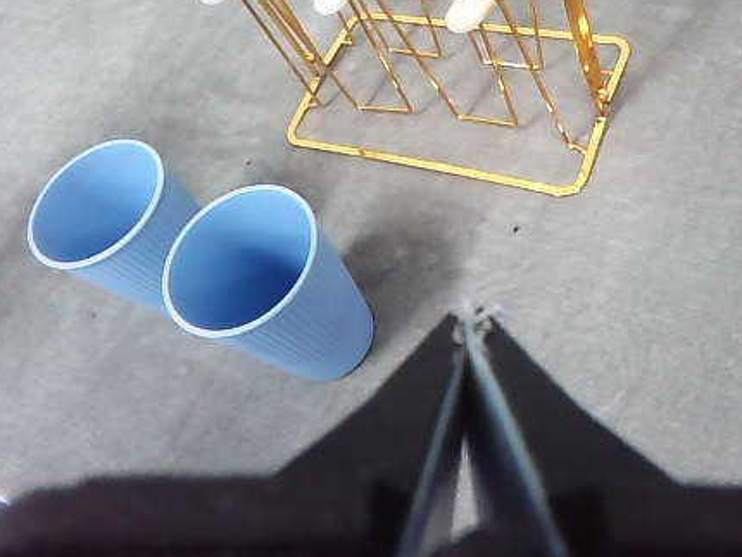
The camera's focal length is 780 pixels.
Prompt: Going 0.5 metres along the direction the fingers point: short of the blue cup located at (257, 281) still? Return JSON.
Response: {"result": false}

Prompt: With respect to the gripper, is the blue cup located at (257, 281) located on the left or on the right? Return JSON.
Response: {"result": "left"}

